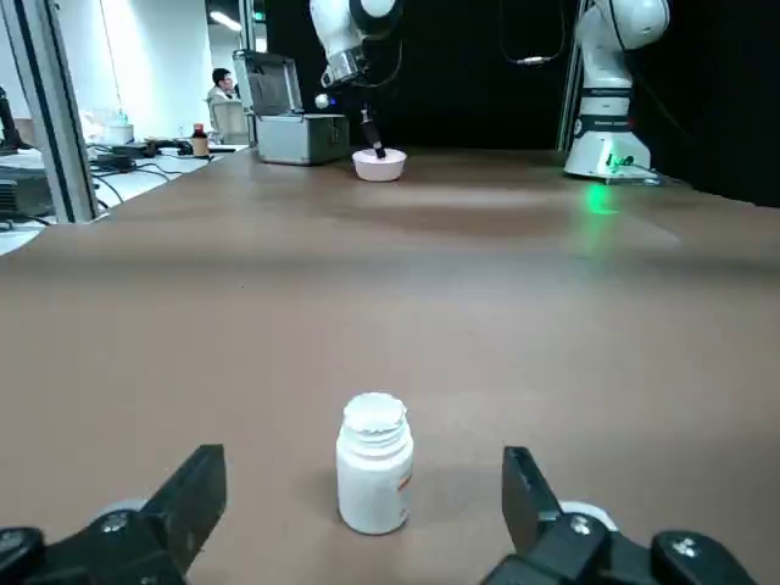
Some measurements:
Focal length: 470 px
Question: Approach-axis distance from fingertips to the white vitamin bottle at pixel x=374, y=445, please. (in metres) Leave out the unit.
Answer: 0.037

